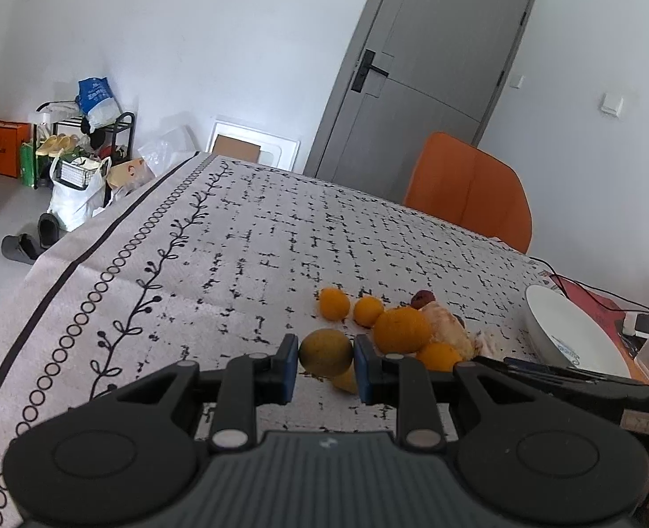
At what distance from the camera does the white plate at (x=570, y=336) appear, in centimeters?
Close to 36.8 cm.
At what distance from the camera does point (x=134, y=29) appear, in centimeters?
Close to 120.7 cm.
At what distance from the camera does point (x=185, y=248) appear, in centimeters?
Close to 26.5 cm.
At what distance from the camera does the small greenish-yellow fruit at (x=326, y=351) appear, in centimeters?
Close to 13.1 cm.
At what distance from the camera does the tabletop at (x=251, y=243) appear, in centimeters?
Close to 31.0 cm.
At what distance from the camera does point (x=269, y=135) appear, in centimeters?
Close to 161.2 cm.
